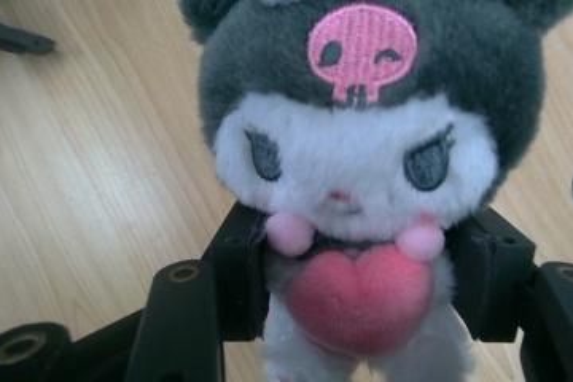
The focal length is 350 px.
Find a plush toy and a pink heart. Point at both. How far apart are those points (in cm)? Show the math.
Plush toy: pixel (373, 97), depth ~ 6.6 cm
Pink heart: pixel (358, 300), depth ~ 7.3 cm
Difference in the image plane ~ 4.1 cm
Depth difference = 7.3 - 6.6 = 0.7 cm
Straight-line distance = sqrt(difference in the image plane**2 + depth difference**2) = sqrt(4.1**2 + 0.7**2) = 4.2 cm
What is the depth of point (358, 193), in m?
0.07
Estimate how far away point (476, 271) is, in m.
0.08
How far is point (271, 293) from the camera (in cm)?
8.5
